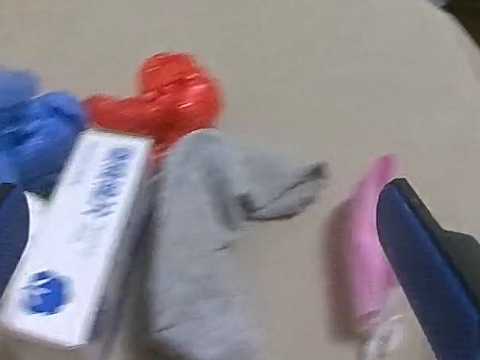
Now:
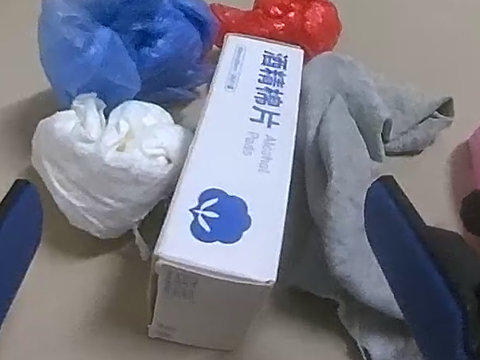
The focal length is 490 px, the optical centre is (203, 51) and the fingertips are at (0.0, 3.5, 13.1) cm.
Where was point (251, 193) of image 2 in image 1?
[76, 274]
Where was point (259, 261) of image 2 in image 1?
[75, 329]
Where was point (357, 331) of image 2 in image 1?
out of view
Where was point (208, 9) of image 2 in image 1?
[79, 104]
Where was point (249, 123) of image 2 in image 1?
[81, 215]
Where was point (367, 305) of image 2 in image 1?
out of view
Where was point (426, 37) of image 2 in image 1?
[323, 94]
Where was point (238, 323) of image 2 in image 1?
out of view
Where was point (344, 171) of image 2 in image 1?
[175, 249]
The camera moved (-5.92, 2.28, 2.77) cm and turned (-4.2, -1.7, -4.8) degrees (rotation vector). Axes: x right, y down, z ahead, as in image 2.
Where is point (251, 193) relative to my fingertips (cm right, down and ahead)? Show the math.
In image 1: (76, 274)
Lens distortion: too large to triangulate
Estimated depth ≈ 13.2 cm
Right of the camera = (x − centre x) × depth ÷ focal length = (251 − 203) × 13.2 ÷ 490 = 1.3 cm
Down from the camera = (y − centre y) × depth ÷ focal length = (193 − 51) × 13.2 ÷ 490 = 3.8 cm
Offset = (right, down, depth) − fingertips = (1.3, 3.8, 13.2) − (0.0, 3.5, 13.1) = (1.3, 0.3, 0.1) cm
Between the fingers? yes
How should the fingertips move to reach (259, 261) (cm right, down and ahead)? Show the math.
In image 1: (75, 329)
Lens distortion: too large to triangulate
Estimated depth ≈ 11.5 cm
Right of the camera ≈ 1.4 cm
Down from the camera ≈ 5.3 cm
Offset = (right, down, depth) − fingertips = (1.4, 5.3, 11.5) − (0.0, 3.5, 13.1) = (1.4, 1.8, -1.6) cm
Between the fingers? maybe
